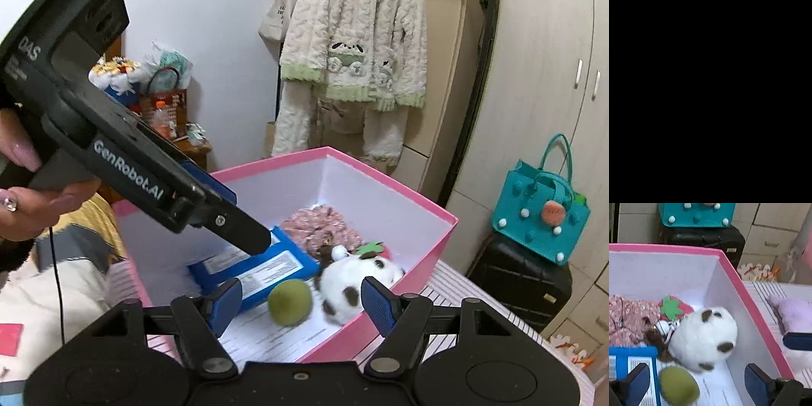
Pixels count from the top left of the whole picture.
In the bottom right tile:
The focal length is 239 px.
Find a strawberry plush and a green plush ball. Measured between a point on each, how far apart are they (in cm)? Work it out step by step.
Strawberry plush: at (674, 308), depth: about 33.1 cm
Green plush ball: at (679, 386), depth: about 25.3 cm
Gap across the image: about 8.7 cm
Depth gap = 33.1 - 25.3 = 7.8 cm
Total distance = sqrt(gap across the image^2 + depth gap^2) = sqrt(8.7^2 + 7.8^2) = 11.7 cm
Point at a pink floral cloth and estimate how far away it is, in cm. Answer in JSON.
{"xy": [621, 321], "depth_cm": 30.0}
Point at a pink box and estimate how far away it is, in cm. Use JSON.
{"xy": [756, 315], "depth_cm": 25.8}
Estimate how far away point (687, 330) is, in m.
0.277
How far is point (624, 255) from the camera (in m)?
0.301
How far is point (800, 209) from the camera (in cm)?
116.4
